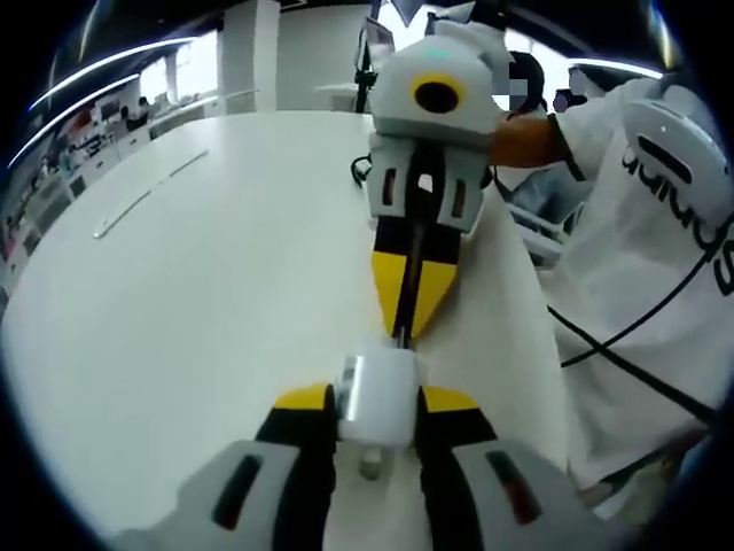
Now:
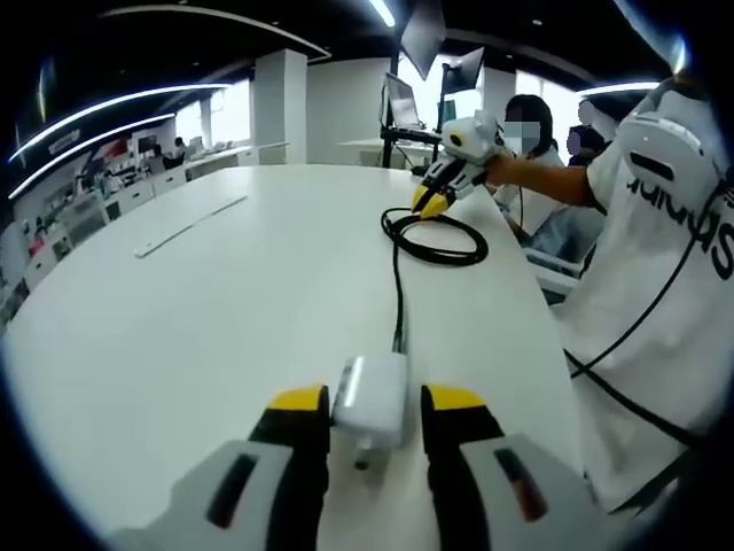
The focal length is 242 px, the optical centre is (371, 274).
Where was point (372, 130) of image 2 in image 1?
[347, 76]
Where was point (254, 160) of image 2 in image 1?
[220, 110]
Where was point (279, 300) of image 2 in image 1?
[241, 274]
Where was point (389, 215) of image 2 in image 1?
[358, 165]
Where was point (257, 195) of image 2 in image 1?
[222, 149]
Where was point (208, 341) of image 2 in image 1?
[169, 333]
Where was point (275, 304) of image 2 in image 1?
[237, 280]
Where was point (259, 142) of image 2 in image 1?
[227, 92]
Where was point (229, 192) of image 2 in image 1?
[191, 147]
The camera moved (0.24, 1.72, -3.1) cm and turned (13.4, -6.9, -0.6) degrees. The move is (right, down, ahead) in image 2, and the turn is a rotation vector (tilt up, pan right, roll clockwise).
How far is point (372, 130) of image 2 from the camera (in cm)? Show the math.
In image 1: (347, 76)
Lens distortion: too large to triangulate
Estimated depth ≈ 433.6 cm
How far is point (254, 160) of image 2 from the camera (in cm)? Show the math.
In image 1: (220, 110)
Lens distortion: too large to triangulate
Estimated depth ≈ 272.1 cm
